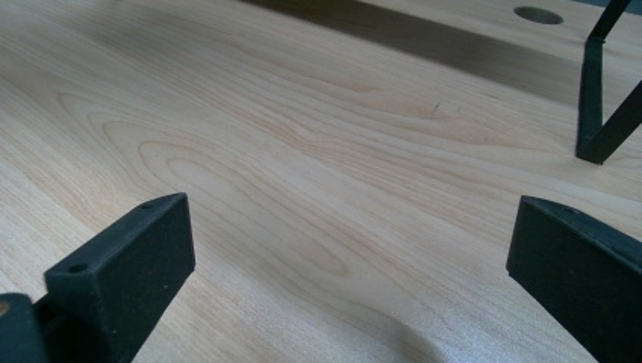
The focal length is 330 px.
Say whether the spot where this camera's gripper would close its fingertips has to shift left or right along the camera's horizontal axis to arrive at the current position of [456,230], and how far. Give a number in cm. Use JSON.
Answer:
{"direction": "right", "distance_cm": 3.0}

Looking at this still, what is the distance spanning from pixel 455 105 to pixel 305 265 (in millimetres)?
98

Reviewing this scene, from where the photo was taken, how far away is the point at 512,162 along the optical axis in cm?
11.6

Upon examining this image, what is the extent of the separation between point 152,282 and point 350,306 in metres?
0.050

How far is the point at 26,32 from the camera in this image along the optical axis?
16.2 centimetres

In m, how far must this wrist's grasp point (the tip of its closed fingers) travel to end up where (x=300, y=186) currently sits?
0.019

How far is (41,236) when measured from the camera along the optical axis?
0.087 meters

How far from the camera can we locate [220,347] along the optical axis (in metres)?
0.070

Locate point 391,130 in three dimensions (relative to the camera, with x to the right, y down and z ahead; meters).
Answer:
(0.027, -0.019, 0.124)

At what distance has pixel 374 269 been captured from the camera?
85 mm

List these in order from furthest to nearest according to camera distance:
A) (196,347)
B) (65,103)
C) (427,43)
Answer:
(427,43) → (65,103) → (196,347)

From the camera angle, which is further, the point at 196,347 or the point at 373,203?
the point at 373,203

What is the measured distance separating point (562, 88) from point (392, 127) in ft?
0.307

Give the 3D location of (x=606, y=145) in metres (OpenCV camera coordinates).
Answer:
(0.098, -0.013, 0.112)

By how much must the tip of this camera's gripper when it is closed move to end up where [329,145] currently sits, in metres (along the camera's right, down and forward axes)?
(-0.006, -0.021, 0.004)

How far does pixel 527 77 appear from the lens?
0.158 meters

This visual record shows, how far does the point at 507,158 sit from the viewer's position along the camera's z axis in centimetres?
11.7

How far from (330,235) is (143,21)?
16.6 cm

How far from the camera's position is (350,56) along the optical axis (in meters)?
0.162

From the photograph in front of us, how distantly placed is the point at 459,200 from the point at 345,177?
1.42 inches

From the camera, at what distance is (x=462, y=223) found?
3.78 inches

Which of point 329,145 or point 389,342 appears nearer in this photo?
point 389,342

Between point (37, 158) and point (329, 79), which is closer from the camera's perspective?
point (37, 158)

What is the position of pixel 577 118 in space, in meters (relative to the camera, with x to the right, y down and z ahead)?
(0.108, -0.027, 0.136)

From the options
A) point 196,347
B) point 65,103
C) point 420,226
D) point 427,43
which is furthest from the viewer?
point 427,43

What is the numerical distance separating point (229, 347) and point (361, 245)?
40 mm

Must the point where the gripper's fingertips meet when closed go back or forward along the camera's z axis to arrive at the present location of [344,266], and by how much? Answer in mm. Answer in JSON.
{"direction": "back", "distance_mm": 28}
